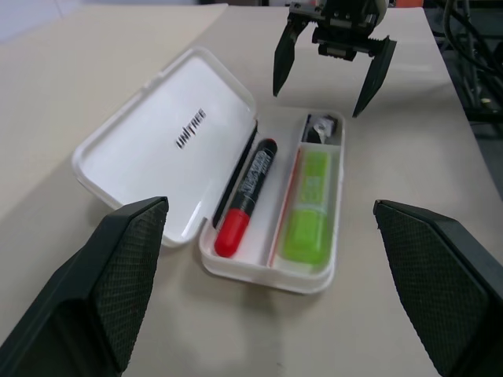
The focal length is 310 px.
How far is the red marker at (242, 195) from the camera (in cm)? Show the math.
Real size ≈ 1.8 cm
Opposite edges: (235, 193), (256, 201)
Size in pixels = sqrt((256 - 235)^2 + (201 - 193)^2) = 22 px
Depth = focal length * real size / size in pixels = 310 * 1.8 / 22 = 25.4 cm
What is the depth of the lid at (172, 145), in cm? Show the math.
Real size ≈ 10.2 cm
Opposite edges: (130, 101), (221, 196)
Size in pixels = sqrt((221 - 130)^2 + (196 - 101)^2) = 132 px
Depth = focal length * real size / size in pixels = 310 * 10.2 / 132 = 24.0 cm
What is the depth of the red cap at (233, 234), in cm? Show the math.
Real size ≈ 1.6 cm
Opposite edges: (221, 229), (241, 237)
Size in pixels = sqrt((241 - 221)^2 + (237 - 229)^2) = 22 px
Depth = focal length * real size / size in pixels = 310 * 1.6 / 22 = 22.5 cm
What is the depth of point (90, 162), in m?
0.197
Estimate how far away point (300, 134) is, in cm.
33.0
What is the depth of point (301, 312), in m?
0.198
